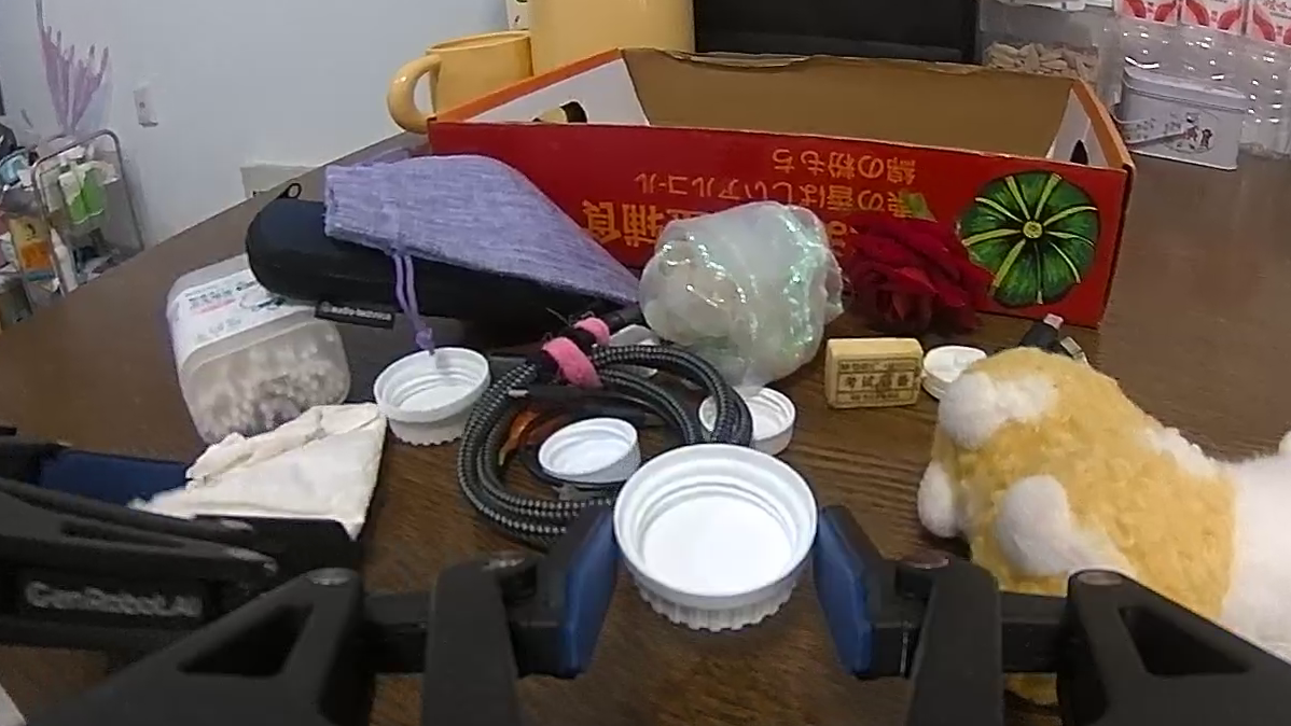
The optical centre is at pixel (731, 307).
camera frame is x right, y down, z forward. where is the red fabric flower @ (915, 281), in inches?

(2.9, -0.8, 11.3)

